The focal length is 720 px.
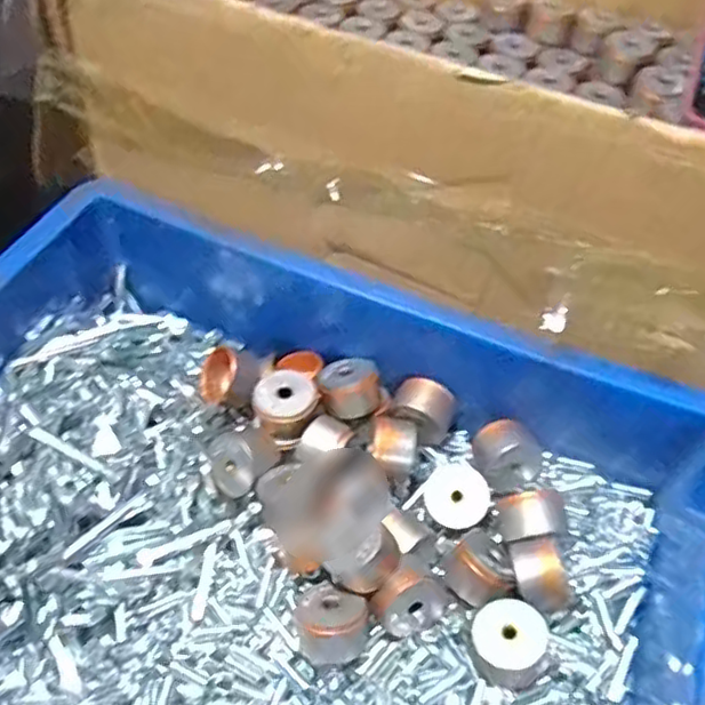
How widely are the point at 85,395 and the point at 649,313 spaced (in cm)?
30.4

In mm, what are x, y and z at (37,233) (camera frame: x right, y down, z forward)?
(-181, -68, 409)

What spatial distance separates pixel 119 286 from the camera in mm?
469

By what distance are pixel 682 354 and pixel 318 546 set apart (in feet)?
0.66

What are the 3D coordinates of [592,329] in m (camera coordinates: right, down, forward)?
(0.117, -0.011, 0.355)

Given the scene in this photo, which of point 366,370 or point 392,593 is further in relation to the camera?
point 366,370

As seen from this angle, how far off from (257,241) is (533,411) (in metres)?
0.19

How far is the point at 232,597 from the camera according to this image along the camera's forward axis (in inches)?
14.60

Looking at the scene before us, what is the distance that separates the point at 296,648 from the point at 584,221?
0.829 ft

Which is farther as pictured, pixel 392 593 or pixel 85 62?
pixel 85 62

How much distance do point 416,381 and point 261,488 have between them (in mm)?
111

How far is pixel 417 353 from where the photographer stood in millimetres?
429

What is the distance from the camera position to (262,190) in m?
0.40

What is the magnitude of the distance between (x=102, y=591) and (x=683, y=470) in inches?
12.38

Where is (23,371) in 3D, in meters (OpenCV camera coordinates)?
(-0.186, 0.011, 0.400)

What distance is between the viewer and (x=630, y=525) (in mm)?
405

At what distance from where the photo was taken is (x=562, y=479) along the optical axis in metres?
0.41

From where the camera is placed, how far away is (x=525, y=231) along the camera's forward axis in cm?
35.1

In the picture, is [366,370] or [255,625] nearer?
[255,625]

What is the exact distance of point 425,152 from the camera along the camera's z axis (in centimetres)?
34.7

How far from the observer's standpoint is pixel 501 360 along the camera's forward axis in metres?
0.42
